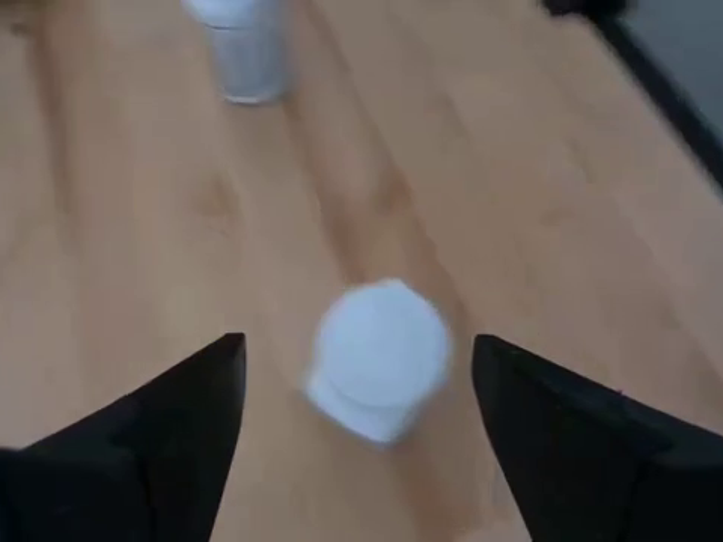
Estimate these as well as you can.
Give me the direct distance from the surface at <267, 88> to the surface at <408, 368>. Measure in m. No need to be exact. Answer in a sentence. -> As the crow flies, the surface at <267, 88> to the surface at <408, 368> is 0.21 m.
Tell me the distance between the surface at <195, 202> and the white bottle at <380, 362>. Measure in m. No need to be exact. Answer in a sentence. -> The vector from the surface at <195, 202> to the white bottle at <380, 362> has a length of 0.17 m.
Compute the norm of the vector from the surface at <383, 92> to the surface at <23, 94>. Measure in m. No need to be exact. Answer in a sentence. -> Going straight from the surface at <383, 92> to the surface at <23, 94> covers 0.23 m.
